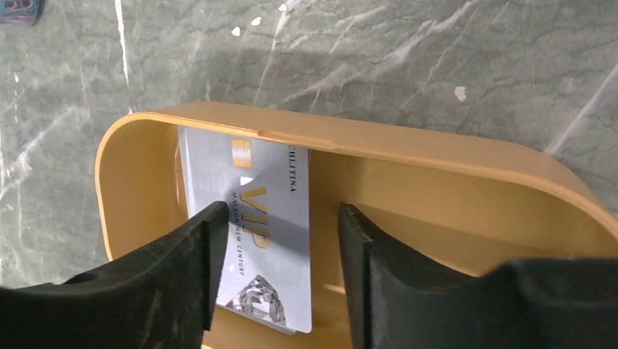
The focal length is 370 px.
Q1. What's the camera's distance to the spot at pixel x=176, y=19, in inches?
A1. Approximately 6.5in.

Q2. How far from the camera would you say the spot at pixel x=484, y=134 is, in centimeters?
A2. Estimated at 12.9cm.

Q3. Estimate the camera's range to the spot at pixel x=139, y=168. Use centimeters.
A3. The camera is 16.7cm from the spot at pixel x=139, y=168.

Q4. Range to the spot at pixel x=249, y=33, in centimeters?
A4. About 15.3cm from the camera.

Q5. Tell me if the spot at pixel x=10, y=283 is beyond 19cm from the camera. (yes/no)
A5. yes

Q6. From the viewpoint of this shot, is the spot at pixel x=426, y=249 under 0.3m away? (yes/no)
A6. yes

